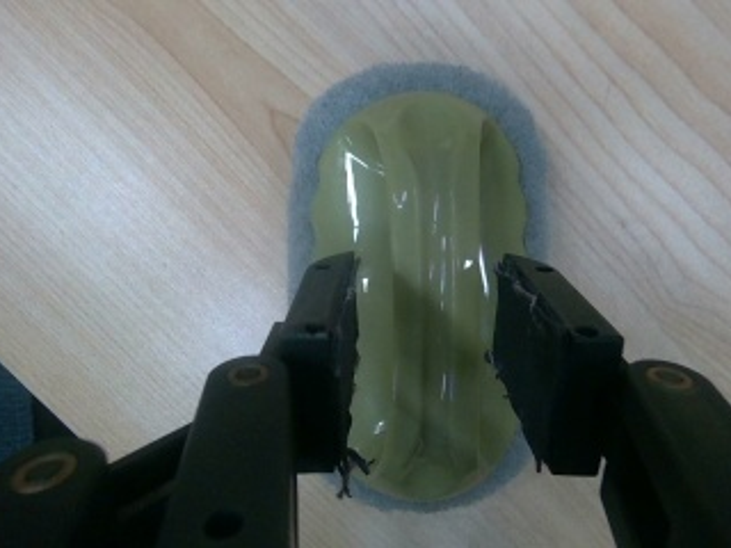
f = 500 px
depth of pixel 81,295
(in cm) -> 17.1 centimetres
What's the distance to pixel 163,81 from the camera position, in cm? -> 16.8 centimetres
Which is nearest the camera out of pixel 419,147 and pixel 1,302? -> pixel 419,147
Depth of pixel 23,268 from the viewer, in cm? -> 17.1 centimetres
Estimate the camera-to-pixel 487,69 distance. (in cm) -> 16.7 centimetres
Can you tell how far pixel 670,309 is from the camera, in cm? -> 17.1 centimetres
